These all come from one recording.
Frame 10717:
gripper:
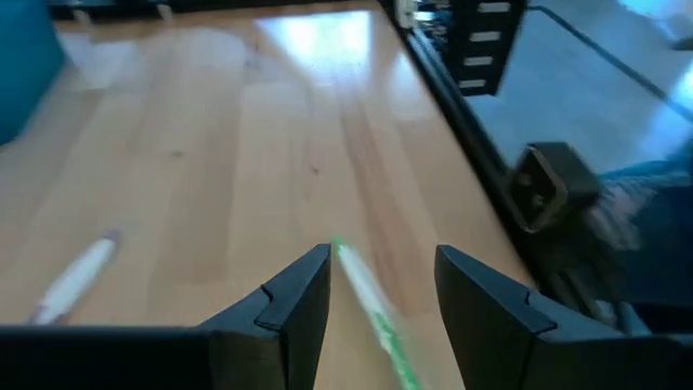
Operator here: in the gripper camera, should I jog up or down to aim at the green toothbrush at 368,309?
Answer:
down
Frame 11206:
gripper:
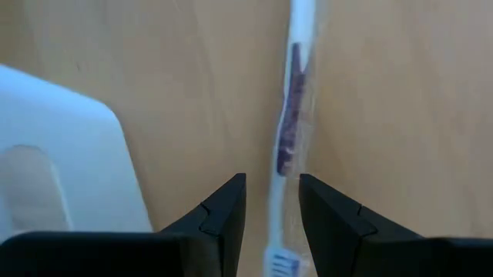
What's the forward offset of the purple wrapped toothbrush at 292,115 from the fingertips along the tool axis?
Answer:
approx. 0.021 m
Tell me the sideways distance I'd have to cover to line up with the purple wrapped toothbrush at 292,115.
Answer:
right 0.011 m
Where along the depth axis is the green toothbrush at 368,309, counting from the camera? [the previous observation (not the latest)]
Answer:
approx. 0.197 m
